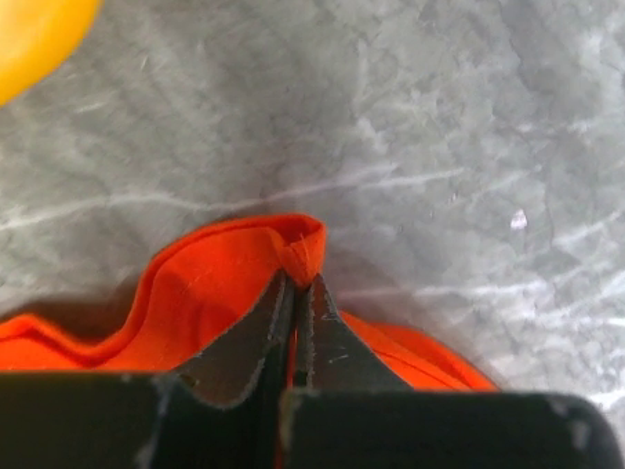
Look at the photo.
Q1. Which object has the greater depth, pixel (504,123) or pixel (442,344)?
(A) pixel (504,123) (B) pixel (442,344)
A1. B

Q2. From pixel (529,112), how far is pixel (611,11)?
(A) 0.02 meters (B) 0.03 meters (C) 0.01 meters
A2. B

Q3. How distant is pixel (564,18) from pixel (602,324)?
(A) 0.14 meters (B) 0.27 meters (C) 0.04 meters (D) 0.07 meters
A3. A

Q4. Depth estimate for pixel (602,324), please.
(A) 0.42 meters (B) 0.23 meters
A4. B

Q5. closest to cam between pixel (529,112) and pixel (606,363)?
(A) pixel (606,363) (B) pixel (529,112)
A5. B

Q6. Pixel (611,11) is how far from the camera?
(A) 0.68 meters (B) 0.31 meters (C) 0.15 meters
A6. C

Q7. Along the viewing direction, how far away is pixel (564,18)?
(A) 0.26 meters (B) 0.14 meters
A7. B

